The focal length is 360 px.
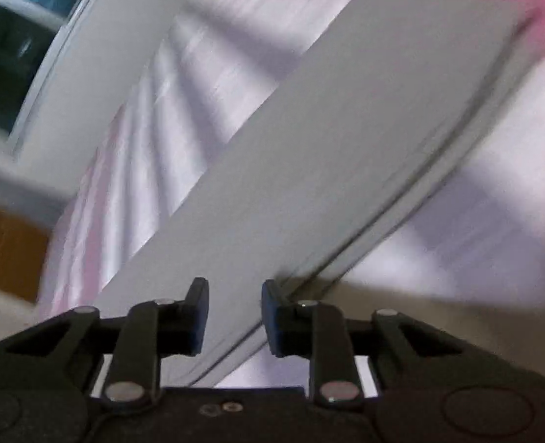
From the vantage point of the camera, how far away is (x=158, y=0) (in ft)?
5.196

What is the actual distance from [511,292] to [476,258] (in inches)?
0.69

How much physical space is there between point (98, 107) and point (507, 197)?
2.090 metres

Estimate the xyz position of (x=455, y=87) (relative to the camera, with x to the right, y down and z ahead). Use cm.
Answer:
(7.6, -5.3, 13.0)

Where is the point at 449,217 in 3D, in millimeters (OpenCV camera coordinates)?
(62, -1, 117)

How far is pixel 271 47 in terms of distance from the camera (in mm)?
291

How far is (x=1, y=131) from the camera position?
5.609 feet

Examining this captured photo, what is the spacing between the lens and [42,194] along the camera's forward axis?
75.14 inches

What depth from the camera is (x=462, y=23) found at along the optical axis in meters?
0.135

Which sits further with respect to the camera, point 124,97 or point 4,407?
point 124,97

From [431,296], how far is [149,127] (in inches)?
21.55

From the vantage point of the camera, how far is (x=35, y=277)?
226.5 centimetres

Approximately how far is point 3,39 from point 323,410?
2270 mm

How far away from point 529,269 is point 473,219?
0.027 meters

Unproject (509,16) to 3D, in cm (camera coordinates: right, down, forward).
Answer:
(10.5, -8.5, 11.5)

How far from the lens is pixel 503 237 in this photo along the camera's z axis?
0.098 m

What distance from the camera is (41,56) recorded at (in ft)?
5.164

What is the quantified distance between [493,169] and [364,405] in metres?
0.092

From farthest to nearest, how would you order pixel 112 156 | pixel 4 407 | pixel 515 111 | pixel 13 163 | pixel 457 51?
pixel 13 163 → pixel 112 156 → pixel 457 51 → pixel 515 111 → pixel 4 407

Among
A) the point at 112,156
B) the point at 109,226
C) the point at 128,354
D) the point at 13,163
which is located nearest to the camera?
the point at 128,354

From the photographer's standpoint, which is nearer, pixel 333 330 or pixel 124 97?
pixel 333 330

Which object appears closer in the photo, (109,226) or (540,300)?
(540,300)

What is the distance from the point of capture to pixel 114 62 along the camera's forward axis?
1701 millimetres
